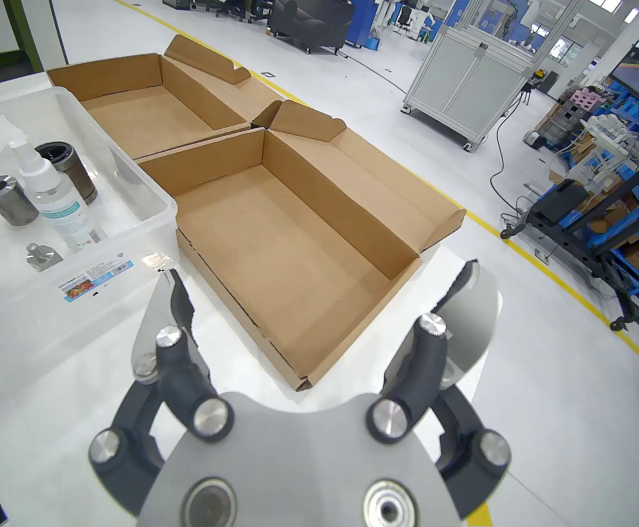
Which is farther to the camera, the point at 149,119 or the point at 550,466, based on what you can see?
the point at 550,466

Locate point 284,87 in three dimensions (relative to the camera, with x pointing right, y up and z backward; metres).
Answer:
(-0.255, 1.628, -2.248)

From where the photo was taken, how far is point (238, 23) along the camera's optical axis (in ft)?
10.81

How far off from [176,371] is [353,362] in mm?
256

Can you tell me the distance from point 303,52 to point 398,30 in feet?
15.63

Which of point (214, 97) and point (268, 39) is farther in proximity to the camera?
point (268, 39)

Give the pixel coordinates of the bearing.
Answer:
[70, 168]

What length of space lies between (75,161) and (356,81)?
3602 mm

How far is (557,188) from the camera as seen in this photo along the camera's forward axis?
1565mm

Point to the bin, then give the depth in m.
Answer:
(164,204), 0.235 m

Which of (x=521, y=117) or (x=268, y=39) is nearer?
(x=268, y=39)

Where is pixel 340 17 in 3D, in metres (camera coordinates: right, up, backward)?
(0.423, 3.350, -3.131)

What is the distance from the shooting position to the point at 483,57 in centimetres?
211.2

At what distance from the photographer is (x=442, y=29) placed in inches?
86.33

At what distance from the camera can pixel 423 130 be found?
2.58 m

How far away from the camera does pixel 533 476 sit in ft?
2.72

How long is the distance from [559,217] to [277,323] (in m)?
2.31

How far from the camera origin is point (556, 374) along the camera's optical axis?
1.13 meters

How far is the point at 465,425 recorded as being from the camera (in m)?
0.07
